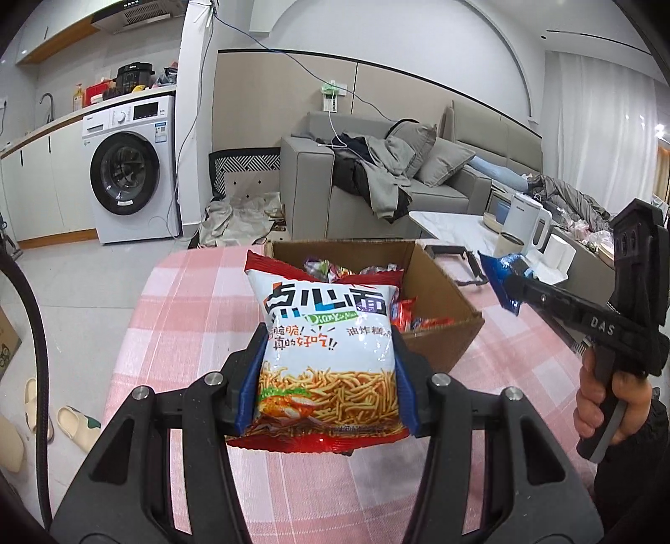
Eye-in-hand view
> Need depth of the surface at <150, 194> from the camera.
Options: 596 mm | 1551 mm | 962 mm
1551 mm
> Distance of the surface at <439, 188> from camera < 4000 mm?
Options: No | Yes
Yes
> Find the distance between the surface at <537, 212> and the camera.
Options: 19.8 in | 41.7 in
41.7 in
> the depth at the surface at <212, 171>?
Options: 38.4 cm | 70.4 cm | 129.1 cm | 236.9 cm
236.9 cm
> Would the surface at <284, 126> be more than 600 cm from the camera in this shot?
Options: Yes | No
No
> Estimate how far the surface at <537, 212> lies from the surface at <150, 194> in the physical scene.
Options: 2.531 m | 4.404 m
2.531 m
